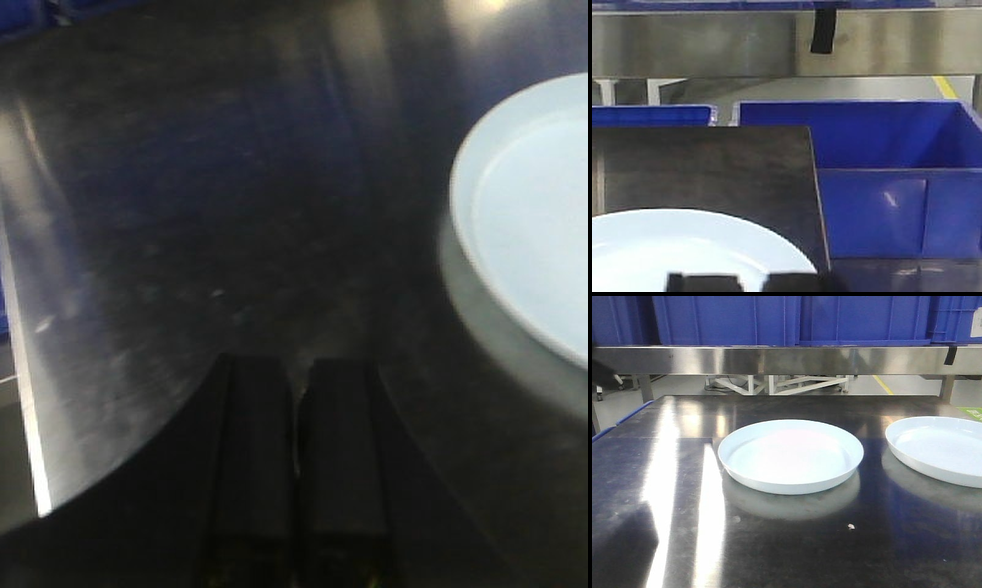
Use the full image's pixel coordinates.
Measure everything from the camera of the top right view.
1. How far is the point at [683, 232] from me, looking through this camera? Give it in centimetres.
Roughly 41.6 cm.
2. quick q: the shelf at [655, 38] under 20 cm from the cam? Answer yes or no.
No.
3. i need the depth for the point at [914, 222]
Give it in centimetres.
Roughly 120.2 cm.
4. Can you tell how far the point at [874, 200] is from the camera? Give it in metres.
Roughly 1.180 m.
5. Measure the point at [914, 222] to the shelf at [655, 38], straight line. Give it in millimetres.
Roughly 746 mm.
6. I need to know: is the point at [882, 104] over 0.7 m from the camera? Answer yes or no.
Yes.
